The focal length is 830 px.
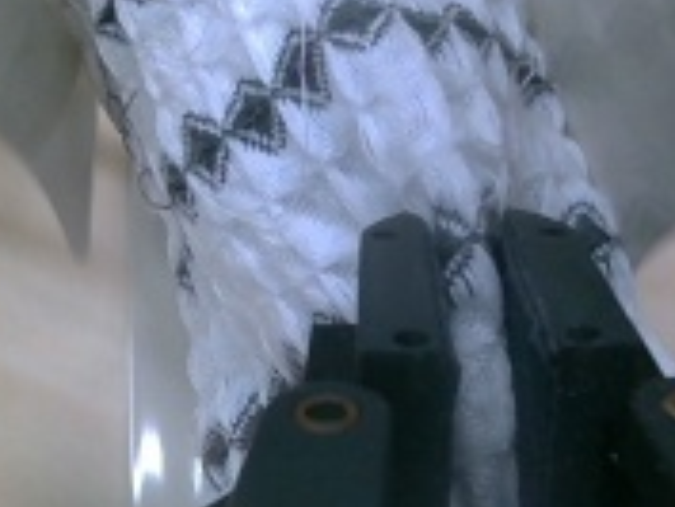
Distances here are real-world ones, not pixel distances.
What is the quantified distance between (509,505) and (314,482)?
0.037 meters

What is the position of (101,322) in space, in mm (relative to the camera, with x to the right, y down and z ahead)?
(-53, 15, 191)

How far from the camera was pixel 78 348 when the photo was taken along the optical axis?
187 millimetres

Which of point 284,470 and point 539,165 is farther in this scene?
point 539,165

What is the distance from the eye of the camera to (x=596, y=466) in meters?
0.077

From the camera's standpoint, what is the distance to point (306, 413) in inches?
2.78

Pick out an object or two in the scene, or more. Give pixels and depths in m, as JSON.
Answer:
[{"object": "cloth", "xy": [326, 101], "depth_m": 0.111}]

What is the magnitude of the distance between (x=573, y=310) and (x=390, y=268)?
0.066ft

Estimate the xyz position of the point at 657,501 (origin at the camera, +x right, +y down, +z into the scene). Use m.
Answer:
(0.025, 0.019, 0.064)

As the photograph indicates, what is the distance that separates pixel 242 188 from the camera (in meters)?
0.110

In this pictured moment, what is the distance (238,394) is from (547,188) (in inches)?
2.20

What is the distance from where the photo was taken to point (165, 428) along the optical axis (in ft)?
0.579

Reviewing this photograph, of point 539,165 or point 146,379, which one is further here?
point 146,379

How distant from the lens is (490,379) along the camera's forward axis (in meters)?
0.098

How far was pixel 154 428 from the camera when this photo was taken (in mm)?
177

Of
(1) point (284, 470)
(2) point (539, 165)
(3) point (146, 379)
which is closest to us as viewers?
(1) point (284, 470)

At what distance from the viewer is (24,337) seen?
190mm
